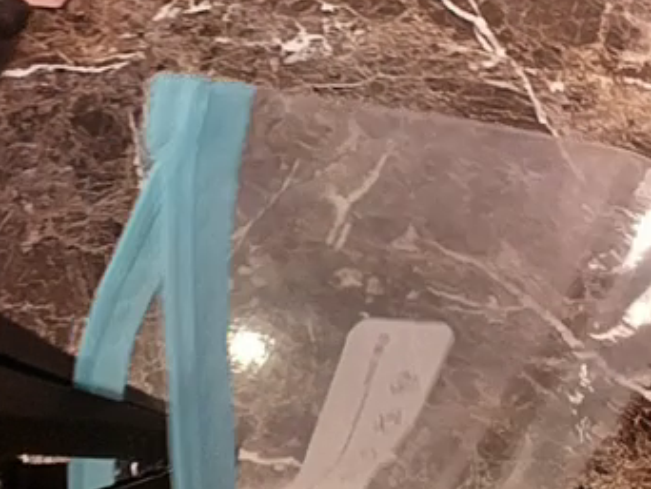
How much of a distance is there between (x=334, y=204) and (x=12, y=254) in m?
0.213

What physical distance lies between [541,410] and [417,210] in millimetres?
120

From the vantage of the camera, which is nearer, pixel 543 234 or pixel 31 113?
pixel 543 234

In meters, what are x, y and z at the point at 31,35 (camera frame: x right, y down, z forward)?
(-0.237, -0.170, 0.473)

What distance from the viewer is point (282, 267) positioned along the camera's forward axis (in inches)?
13.46

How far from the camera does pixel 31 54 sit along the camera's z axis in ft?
1.520

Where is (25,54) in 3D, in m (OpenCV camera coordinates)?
(-0.237, -0.152, 0.465)

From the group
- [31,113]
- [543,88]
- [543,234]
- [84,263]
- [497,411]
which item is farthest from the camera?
[31,113]

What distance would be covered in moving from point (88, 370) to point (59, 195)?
11.19 inches

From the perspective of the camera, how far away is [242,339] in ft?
1.086

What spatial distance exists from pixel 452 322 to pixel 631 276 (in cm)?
9.3

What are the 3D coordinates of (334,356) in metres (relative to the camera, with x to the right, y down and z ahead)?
(0.004, 0.055, 0.317)

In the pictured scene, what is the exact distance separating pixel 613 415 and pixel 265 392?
0.169 metres

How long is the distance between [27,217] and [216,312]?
0.315 metres

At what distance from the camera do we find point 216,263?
134 mm

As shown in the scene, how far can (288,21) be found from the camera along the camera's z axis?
409 millimetres

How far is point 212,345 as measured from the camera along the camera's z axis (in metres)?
0.137

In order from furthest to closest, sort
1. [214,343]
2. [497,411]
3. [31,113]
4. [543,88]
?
1. [31,113]
2. [543,88]
3. [497,411]
4. [214,343]

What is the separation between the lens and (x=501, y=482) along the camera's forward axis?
0.275 metres

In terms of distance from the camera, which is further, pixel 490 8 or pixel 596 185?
pixel 490 8

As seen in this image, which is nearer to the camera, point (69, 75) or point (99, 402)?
point (99, 402)

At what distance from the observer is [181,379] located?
0.136 m

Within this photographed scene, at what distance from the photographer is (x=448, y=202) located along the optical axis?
33.5 cm
